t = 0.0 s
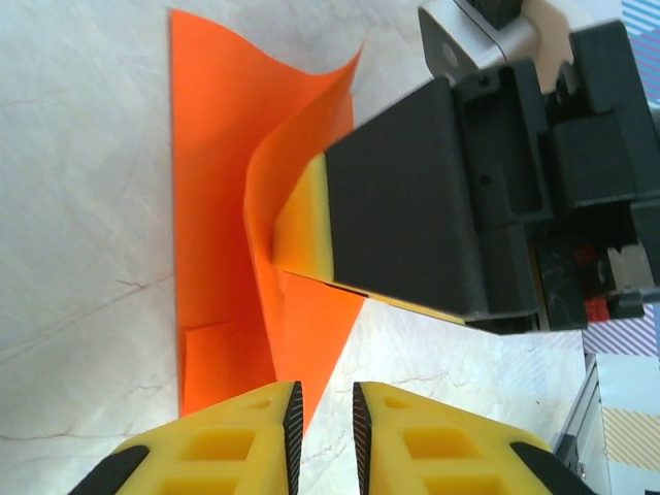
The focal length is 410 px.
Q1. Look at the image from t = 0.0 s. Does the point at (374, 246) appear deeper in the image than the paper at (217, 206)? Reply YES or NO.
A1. NO.

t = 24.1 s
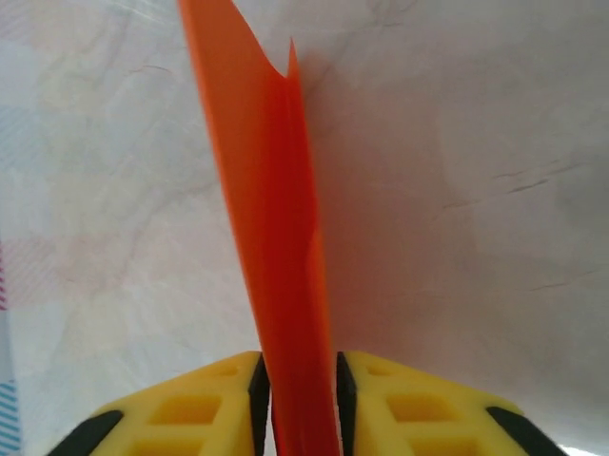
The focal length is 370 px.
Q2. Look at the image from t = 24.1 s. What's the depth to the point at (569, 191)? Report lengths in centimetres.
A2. 9.4

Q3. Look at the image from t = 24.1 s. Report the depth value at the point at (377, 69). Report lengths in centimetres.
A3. 12.4

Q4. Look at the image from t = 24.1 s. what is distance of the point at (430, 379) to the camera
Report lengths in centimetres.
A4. 7.3

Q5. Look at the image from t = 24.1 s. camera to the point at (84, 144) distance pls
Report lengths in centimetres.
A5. 26.5

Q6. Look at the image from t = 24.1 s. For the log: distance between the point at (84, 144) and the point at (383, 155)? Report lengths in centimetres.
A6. 23.2

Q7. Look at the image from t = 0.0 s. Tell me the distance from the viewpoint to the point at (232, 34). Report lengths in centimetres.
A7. 14.4

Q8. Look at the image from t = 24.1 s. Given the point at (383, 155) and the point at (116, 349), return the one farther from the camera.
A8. point at (116, 349)

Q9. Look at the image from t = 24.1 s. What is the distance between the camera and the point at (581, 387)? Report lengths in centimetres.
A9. 9.6

